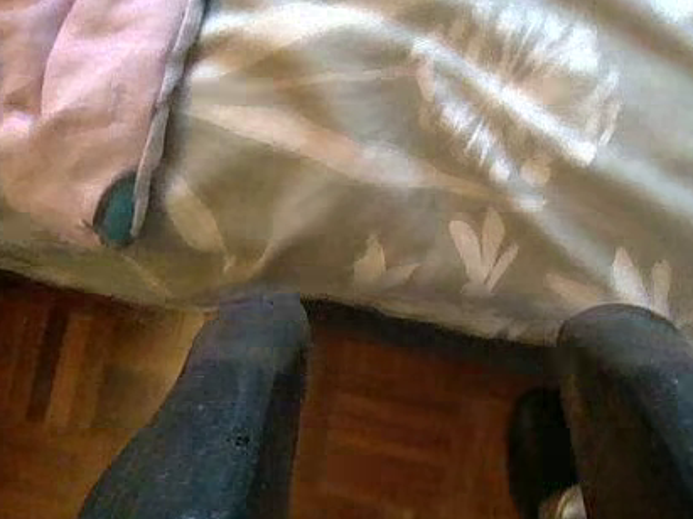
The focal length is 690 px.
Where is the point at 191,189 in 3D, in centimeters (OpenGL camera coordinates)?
(-6.6, 3.0, -29.7)

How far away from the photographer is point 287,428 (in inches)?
3.18

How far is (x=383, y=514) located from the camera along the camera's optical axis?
2.202 ft

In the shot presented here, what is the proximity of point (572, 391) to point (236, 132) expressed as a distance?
0.214 metres

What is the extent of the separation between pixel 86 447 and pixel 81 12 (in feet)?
1.989

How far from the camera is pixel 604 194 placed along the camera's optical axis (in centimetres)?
25.7

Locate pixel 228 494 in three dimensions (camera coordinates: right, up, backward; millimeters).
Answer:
(-10, -20, -58)

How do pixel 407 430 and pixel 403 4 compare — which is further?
pixel 407 430

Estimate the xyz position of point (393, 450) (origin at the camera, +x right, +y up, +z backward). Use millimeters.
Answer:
(48, -195, -676)

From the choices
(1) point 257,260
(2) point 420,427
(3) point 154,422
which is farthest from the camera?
(2) point 420,427

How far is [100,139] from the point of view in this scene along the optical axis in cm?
27.9

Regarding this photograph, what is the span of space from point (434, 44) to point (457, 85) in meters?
0.019

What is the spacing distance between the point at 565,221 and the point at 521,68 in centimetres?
6.2

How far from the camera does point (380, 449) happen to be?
0.679 meters

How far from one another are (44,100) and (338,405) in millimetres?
477

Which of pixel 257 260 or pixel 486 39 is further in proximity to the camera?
pixel 257 260

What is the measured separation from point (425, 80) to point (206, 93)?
0.090 m

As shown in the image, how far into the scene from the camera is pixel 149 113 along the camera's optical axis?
27.8 cm

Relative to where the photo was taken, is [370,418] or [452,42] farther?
[370,418]

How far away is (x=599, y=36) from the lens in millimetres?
259

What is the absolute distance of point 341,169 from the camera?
276 mm

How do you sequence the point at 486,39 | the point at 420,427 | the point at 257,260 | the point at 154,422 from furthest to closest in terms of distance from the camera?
the point at 420,427 > the point at 257,260 > the point at 486,39 > the point at 154,422

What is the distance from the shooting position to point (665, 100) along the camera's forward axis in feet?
0.828
